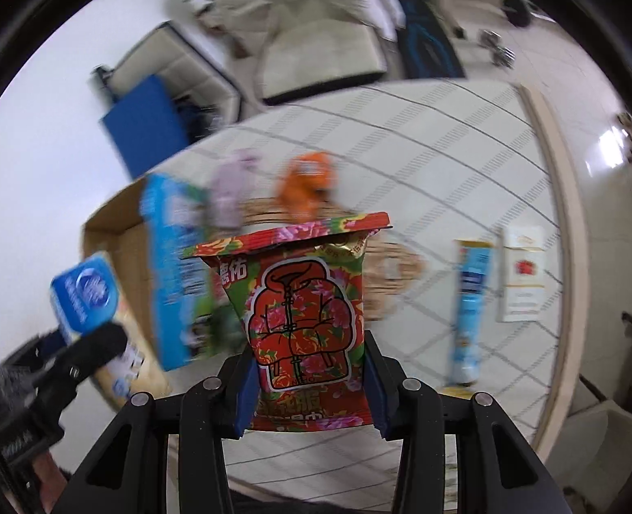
Checking the surface at (444, 216) against the surface at (176, 118), the farther from the camera turns out to be the surface at (176, 118).
The estimated depth of the surface at (366, 76) from the camera is 590 millimeters.
The straight-line distance between the surface at (515, 210) and the surface at (482, 387) is 211 millimeters.
The surface at (328, 191) lies at roughly 295 millimeters from the camera.
In the comparison between the surface at (515, 210) and the surface at (205, 207), the closer to the camera is the surface at (515, 210).
Seen from the camera, the surface at (482, 387) lies at a depth of 219 millimeters.
The 3D distance between the surface at (176, 118) and the surface at (205, 207) comes to 565 millimeters.
